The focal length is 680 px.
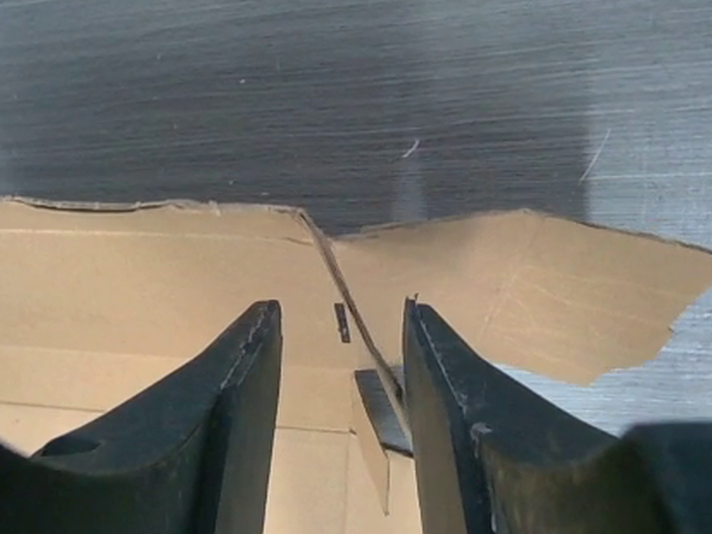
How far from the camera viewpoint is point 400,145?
1.172ft

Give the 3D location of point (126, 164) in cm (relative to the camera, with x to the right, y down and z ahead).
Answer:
(-13.8, -6.2, 40.2)

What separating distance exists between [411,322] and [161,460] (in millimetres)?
71

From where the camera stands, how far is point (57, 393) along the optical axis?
1.335 ft

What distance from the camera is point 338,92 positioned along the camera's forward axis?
14.09 inches

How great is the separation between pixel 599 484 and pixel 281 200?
35.0cm

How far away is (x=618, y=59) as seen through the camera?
0.320 meters

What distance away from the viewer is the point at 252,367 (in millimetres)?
104

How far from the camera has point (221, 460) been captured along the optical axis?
0.258ft

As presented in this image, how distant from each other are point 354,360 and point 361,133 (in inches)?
4.75

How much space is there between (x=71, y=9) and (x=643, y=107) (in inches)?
12.62

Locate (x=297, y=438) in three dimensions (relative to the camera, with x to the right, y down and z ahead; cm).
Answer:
(-3.5, 10.3, 41.2)

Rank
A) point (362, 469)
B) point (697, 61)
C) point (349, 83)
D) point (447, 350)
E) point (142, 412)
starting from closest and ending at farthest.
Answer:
point (142, 412)
point (447, 350)
point (697, 61)
point (349, 83)
point (362, 469)

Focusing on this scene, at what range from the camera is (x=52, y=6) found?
1.271 ft

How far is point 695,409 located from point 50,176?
15.54 inches

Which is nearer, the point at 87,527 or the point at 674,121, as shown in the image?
the point at 87,527

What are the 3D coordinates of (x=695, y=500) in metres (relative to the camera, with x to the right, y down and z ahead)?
(0.016, 0.011, 0.033)

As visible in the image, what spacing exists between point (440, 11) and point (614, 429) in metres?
0.239

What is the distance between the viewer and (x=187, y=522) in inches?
2.52

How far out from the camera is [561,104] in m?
0.332

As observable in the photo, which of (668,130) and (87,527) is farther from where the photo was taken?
(668,130)

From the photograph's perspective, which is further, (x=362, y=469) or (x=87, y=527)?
(x=362, y=469)

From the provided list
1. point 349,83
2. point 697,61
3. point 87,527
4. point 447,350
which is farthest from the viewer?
point 349,83
